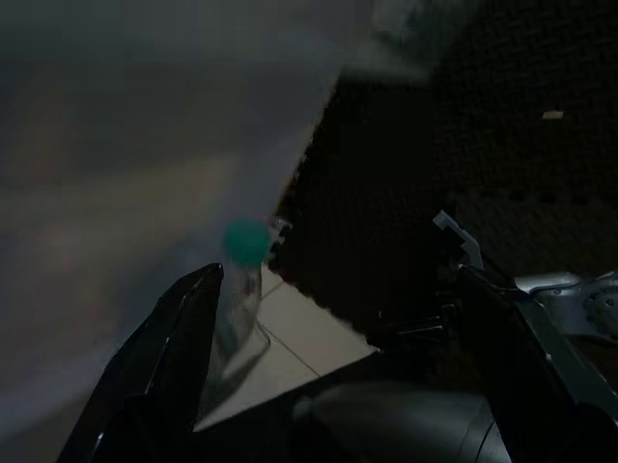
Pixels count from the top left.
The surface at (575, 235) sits 0.81 metres from the camera.
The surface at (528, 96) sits 0.82 metres from the camera.
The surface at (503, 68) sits 0.82 metres from the camera.
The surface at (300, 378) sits 0.87 metres from the camera.
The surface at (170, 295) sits 0.09 metres from the camera.
